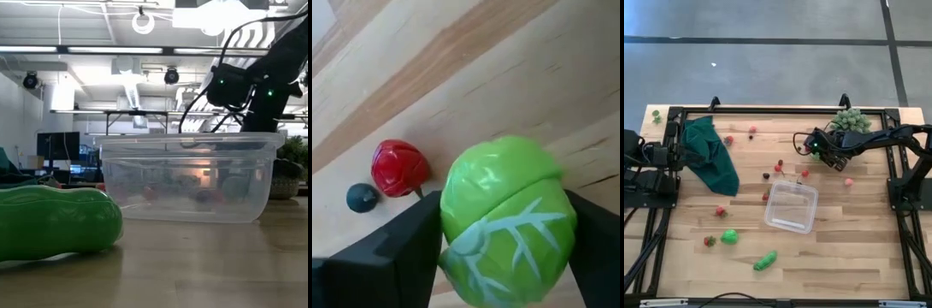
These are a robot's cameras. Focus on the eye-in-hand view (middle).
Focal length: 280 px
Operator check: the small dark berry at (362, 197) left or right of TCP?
left
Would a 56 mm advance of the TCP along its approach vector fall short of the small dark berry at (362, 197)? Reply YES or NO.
NO
